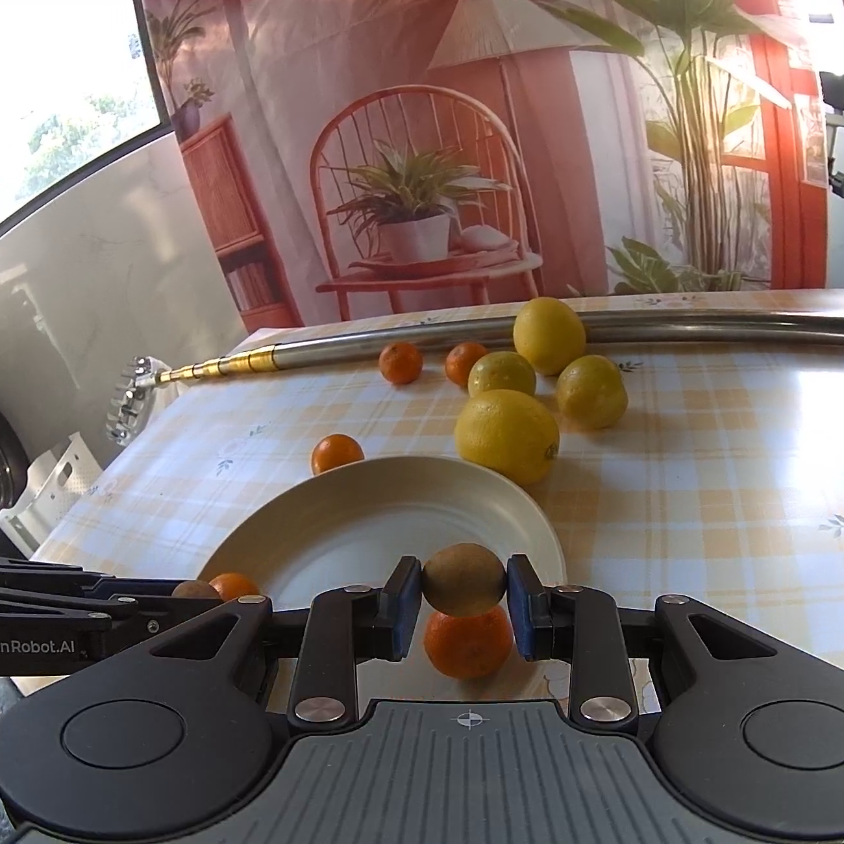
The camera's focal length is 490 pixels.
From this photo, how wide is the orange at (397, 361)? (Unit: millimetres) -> 37
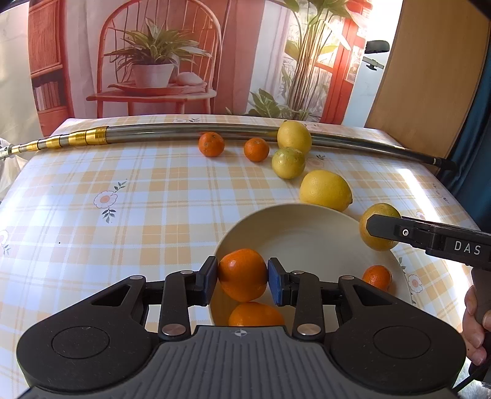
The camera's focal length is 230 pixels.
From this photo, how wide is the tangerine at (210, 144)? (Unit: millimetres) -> 37
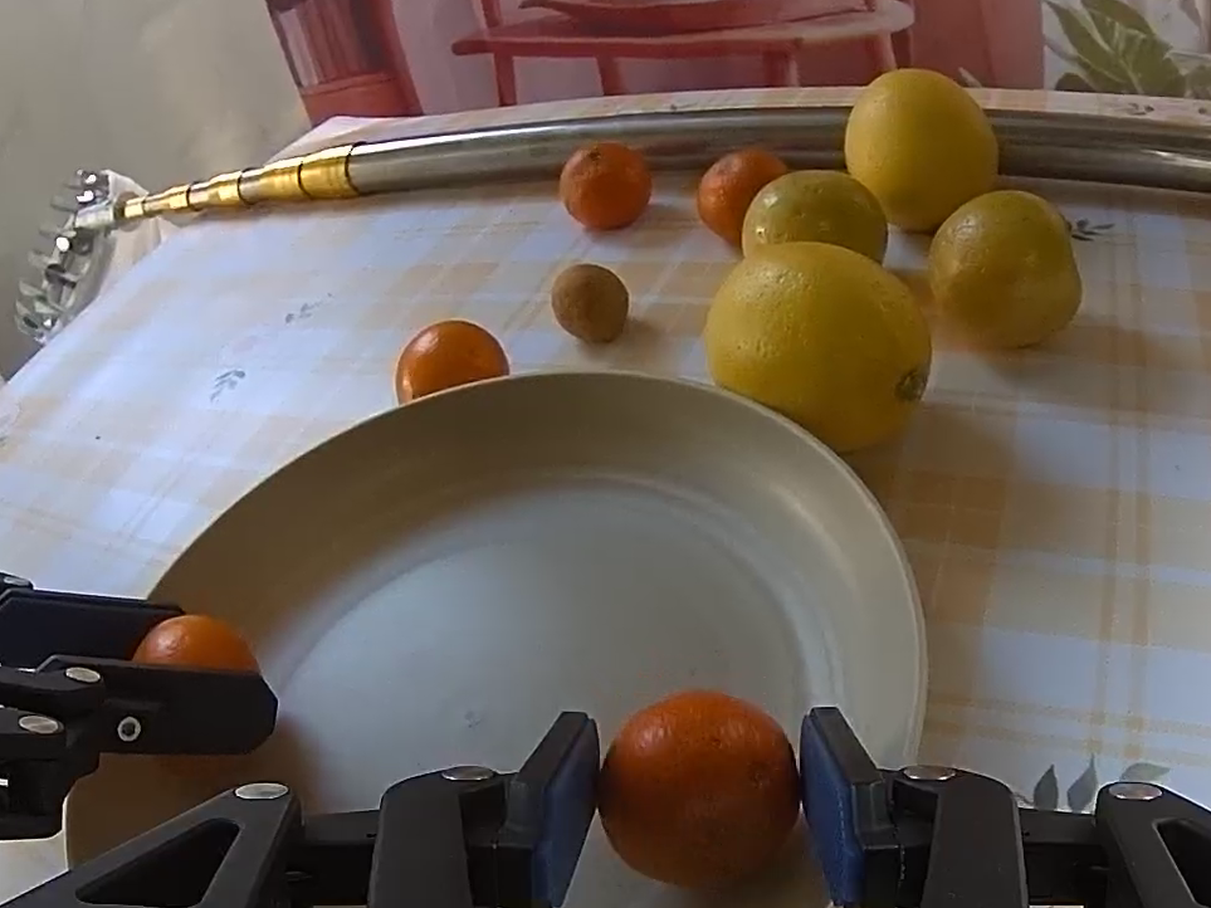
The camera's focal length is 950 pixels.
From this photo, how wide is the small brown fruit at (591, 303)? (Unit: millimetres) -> 26
